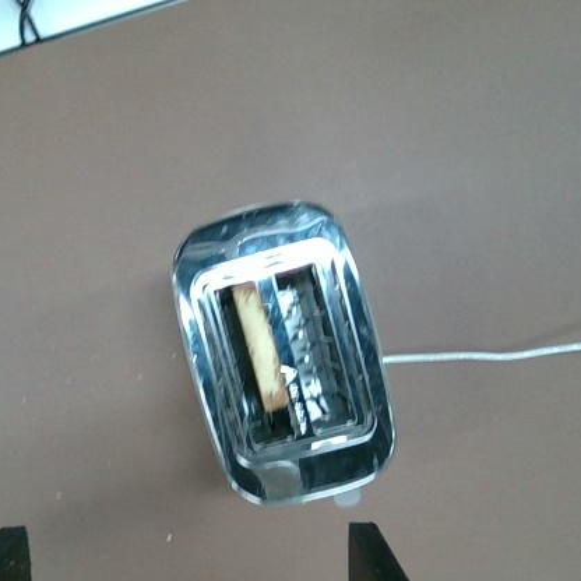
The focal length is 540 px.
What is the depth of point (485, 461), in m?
0.614
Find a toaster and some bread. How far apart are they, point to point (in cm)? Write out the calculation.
Toaster: at (285, 369), depth ≈ 45.2 cm
Bread: at (257, 351), depth ≈ 45.3 cm
Offset across the image ≈ 2.8 cm
Depth offset = 45.3 - 45.2 = 0.1 cm
Straight-line distance = √(offset across the image² + depth offset²) = √(2.8² + 0.1²) = 2.8 cm
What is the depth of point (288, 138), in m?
0.610
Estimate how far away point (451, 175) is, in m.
0.601
